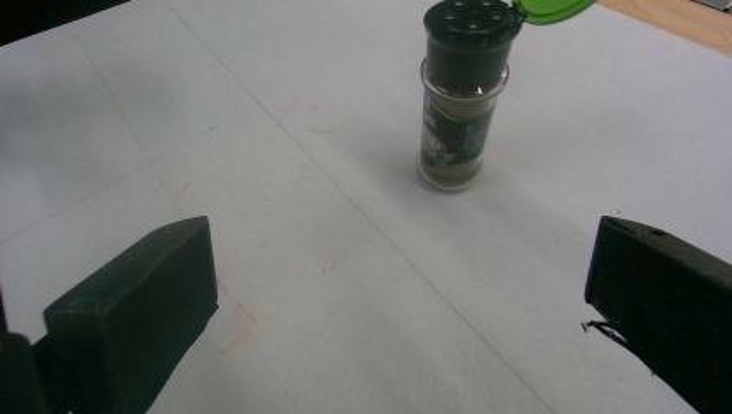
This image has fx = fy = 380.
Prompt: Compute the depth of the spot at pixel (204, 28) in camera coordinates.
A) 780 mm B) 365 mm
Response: B) 365 mm

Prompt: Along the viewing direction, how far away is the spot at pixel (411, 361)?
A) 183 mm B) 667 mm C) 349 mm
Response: A) 183 mm

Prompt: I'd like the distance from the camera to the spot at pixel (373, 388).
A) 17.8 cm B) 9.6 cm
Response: A) 17.8 cm

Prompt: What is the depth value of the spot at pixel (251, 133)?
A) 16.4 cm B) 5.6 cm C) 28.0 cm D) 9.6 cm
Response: C) 28.0 cm

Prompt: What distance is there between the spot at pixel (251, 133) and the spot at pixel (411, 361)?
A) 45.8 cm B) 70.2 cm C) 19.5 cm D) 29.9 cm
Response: C) 19.5 cm

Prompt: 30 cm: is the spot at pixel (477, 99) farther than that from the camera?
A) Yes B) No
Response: B) No

